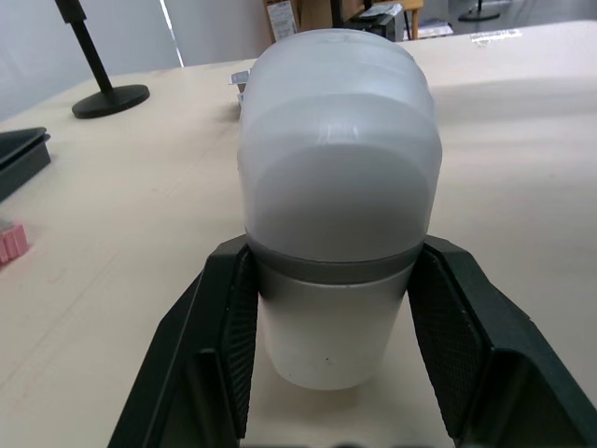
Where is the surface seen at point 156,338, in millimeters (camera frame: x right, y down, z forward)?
(-26, 21, 66)

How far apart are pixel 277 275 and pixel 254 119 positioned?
0.033m

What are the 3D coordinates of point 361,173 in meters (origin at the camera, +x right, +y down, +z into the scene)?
(0.011, -0.009, 0.066)

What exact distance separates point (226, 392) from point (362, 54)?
7.3 cm

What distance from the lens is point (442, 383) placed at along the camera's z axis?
0.074 metres

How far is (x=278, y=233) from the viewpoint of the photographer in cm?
7.4

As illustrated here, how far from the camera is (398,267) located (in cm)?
7.8

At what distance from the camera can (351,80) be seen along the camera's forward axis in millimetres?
72

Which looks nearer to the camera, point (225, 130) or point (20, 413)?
point (20, 413)

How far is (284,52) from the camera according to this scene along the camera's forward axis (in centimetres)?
8.2

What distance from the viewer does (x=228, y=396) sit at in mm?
66

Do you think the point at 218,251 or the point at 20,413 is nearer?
the point at 218,251

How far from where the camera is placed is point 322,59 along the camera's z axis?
0.250ft

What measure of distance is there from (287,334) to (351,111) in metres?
0.058

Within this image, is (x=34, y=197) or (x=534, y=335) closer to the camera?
(x=534, y=335)

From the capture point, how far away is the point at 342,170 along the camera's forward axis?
0.066 metres

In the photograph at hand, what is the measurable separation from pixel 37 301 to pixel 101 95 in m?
0.406
